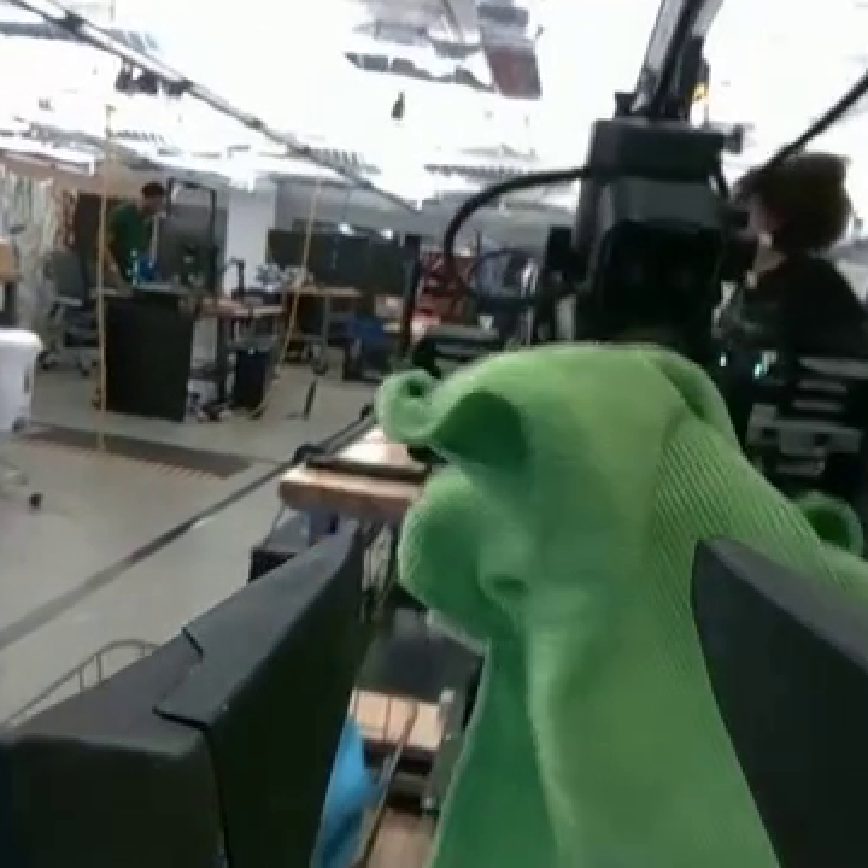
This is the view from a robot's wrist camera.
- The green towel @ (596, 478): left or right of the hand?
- Right
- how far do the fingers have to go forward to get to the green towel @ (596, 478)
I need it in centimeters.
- 9.5 cm
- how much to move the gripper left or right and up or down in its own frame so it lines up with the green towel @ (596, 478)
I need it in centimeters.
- Right: 2.4 cm / down: 2.5 cm
